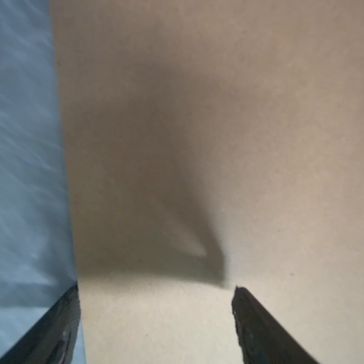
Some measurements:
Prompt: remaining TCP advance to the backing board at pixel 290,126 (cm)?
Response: 2.3cm

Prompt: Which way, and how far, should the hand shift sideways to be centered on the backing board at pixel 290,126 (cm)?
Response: Right 5.5cm

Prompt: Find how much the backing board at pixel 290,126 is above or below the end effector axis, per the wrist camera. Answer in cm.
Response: Up 7.0cm

